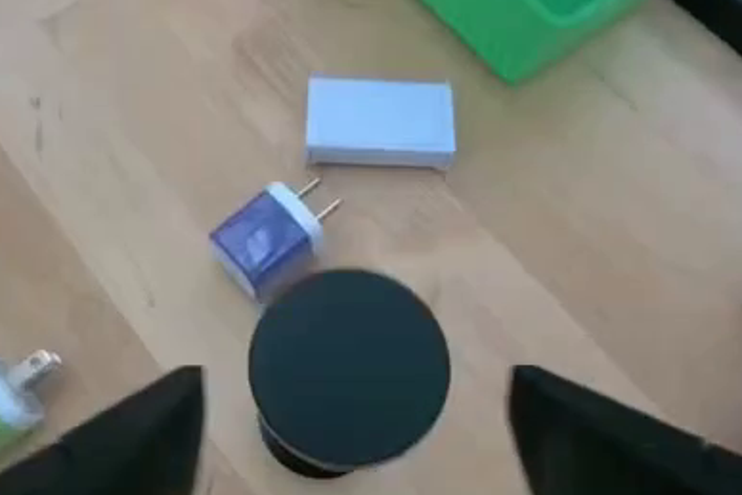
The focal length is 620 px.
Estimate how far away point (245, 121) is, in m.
0.278
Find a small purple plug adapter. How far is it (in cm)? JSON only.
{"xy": [262, 239], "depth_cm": 22.7}
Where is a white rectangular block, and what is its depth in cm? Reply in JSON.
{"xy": [379, 123], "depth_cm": 25.8}
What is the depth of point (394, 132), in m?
0.256
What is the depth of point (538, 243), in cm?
25.9
